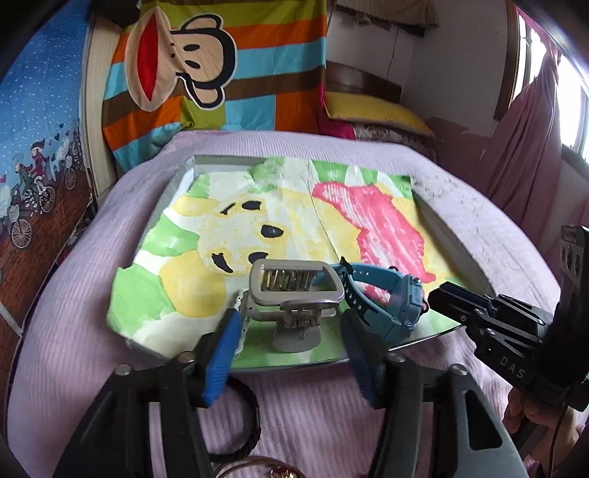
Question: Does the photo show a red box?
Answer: No

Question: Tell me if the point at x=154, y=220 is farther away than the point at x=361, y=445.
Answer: Yes

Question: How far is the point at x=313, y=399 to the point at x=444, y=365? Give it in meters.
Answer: 0.121 m

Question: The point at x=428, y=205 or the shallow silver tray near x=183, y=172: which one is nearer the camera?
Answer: The shallow silver tray near x=183, y=172

